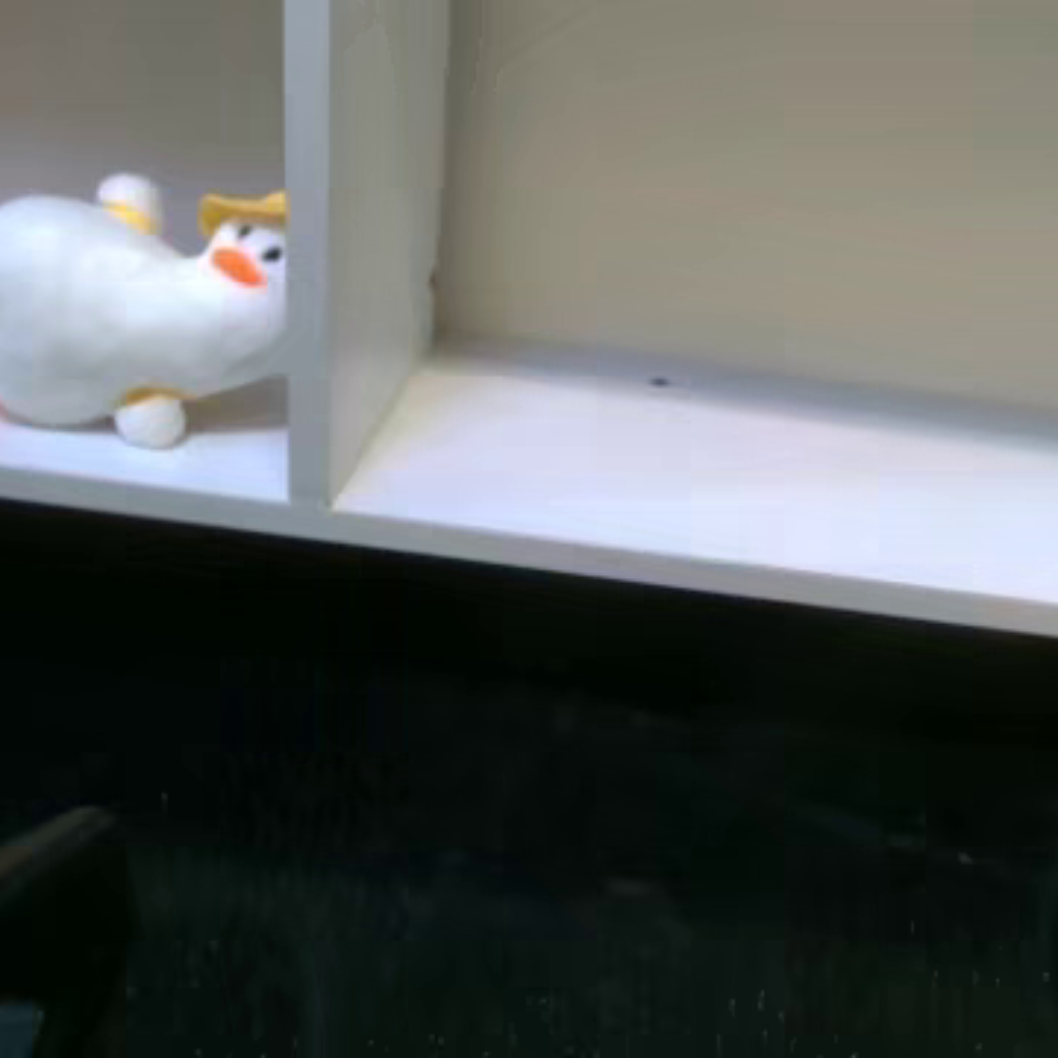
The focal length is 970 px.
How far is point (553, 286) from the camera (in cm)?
47.4
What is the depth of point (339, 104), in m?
0.269
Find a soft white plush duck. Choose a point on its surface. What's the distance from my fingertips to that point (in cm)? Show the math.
Where the fingertips would meet: pixel (595, 878), depth ~ 9.7 cm
Soft white plush duck: pixel (116, 327), depth ~ 30.6 cm
Ahead = object depth - fingertip depth = 30.6 - 9.7 = 20.9 cm
Right of the fingertips ~ -15.2 cm
Down from the fingertips ~ -10.2 cm
Straight-line distance = sqrt(ahead**2 + right**2 + down**2) = sqrt(20.9**2 + (-15.2)**2 + (-10.2)**2) = 27.8 cm
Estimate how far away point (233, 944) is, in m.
0.266
